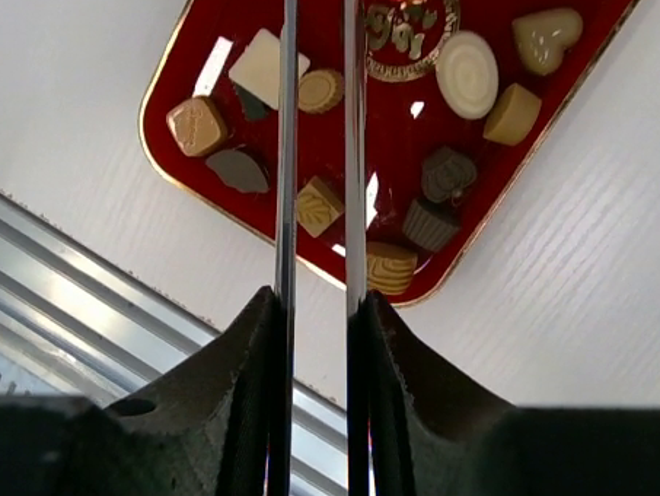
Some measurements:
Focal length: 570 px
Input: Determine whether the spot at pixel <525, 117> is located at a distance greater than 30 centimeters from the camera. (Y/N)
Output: N
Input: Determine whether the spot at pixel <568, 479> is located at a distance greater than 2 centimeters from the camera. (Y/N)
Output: Y
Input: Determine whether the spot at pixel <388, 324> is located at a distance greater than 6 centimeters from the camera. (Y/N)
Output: Y
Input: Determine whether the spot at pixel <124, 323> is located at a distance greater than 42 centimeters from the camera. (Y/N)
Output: N
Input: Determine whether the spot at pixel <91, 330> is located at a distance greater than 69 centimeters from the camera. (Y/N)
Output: N
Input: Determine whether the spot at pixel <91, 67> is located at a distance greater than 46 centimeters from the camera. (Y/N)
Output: N
